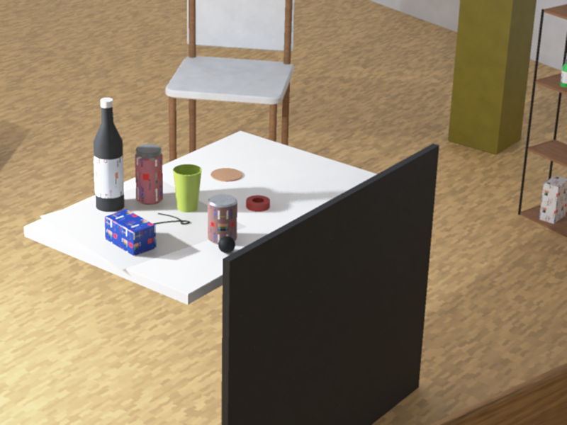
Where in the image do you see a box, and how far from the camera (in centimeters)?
(130, 232), 318.5 centimeters

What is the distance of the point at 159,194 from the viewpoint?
3.472 meters

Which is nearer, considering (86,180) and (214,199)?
(214,199)

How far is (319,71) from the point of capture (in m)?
6.456

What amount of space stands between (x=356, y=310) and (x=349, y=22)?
3.999 m

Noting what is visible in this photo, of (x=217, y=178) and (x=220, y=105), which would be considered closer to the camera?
(x=217, y=178)

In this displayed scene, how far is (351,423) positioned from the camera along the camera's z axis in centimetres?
360.3

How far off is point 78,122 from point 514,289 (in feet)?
7.311

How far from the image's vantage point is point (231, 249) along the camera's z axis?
3214mm

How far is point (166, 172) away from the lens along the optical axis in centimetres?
367.3

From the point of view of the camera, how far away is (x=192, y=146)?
5.324 m

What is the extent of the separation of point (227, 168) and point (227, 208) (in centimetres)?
48.3

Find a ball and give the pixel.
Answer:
[226,244]

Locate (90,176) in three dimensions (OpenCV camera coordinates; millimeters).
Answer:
(-775, -144, 5218)

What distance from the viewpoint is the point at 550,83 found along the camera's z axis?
4749 millimetres

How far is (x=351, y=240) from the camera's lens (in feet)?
10.875

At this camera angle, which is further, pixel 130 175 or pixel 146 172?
pixel 130 175

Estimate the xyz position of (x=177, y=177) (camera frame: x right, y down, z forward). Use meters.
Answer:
(-0.276, -0.091, 3.392)

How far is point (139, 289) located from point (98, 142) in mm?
1124
